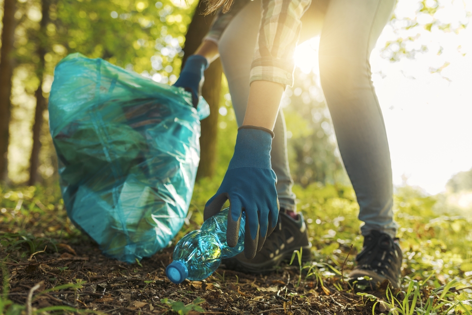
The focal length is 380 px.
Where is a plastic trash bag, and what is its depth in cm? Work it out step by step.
Position in the image: (124, 154)
Edges: (97, 59), (151, 254)
Span in the image = √((151 − 97)² + (254 − 59)²) = 202 px
Actual span ≈ 43.9 cm
Depth = focal length × actual span ÷ span in the image = 380 × 43.9 ÷ 202 = 82.6 cm
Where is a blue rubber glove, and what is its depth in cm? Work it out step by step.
Position in the image: (248, 191)
Edges: (246, 257), (253, 126)
Span in the image = √((253 − 246)² + (257 − 126)²) = 131 px
Actual span ≈ 21.7 cm
Depth = focal length × actual span ÷ span in the image = 380 × 21.7 ÷ 131 = 62.9 cm
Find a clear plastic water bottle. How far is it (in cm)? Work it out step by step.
Position in the image: (204, 249)
Edges: (169, 278), (244, 214)
Span in the image = √((244 − 169)² + (278 − 214)²) = 99 px
Actual span ≈ 16.7 cm
Depth = focal length × actual span ÷ span in the image = 380 × 16.7 ÷ 99 = 64.1 cm
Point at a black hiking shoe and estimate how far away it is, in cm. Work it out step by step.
Position in the image: (276, 247)
Edges: (231, 269), (306, 229)
Span in the image = √((306 − 231)² + (269 − 229)²) = 85 px
Actual span ≈ 19.0 cm
Depth = focal length × actual span ÷ span in the image = 380 × 19.0 ÷ 85 = 84.9 cm
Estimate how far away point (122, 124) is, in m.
0.827
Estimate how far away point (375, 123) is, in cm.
79.0
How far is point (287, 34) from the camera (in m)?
0.694
